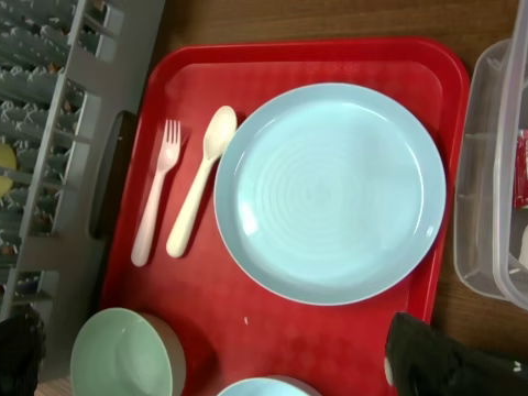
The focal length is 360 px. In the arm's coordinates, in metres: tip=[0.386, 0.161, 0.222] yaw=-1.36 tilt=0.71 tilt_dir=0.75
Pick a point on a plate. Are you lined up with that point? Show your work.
Plate: pixel (329, 193)
Going straight down, the gripper lands at: (324, 281)
Gap right in the image ≈ 0.007 m
Gap up in the image ≈ 0.073 m
Image right, in the arm's axes = (cos(yaw), sin(yaw)) = (cos(-1.36), sin(-1.36)) = (0.209, -0.978)
Image up, in the arm's axes = (-sin(yaw), cos(yaw)) = (0.978, 0.209)
Move = gap right × image right + gap up × image up = 0.007 × (0.209, -0.978) + 0.073 × (0.978, 0.209) = (0.073, 0.008) m
Goal = tip + move = (0.386, 0.161) + (0.073, 0.008) = (0.459, 0.169) m
Length of the move = √(0.073² + 0.008²) = 0.073 m
Lined up (within 0.02 m)? 0.073 ≥ 0.02, so no
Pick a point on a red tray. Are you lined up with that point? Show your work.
Red tray: pixel (186, 66)
Going straight down, the gripper lands at: (324, 281)
Gap right in the image ≈ -0.139 m
Gap up in the image ≈ 0.226 m
Image right, in the arm's axes = (cos(yaw), sin(yaw)) = (cos(-1.36), sin(-1.36)) = (0.209, -0.978)
Image up, in the arm's axes = (-sin(yaw), cos(yaw)) = (0.978, 0.209)
Move = gap right × image right + gap up × image up = -0.139 × (0.209, -0.978) + 0.226 × (0.978, 0.209) = (0.192, 0.183) m
Goal = tip + move = (0.386, 0.161) + (0.192, 0.183) = (0.578, 0.344) m
Length of the move = √(0.192² + 0.183²) = 0.265 m
Lined up (within 0.02 m)? 0.265 ≥ 0.02, so no
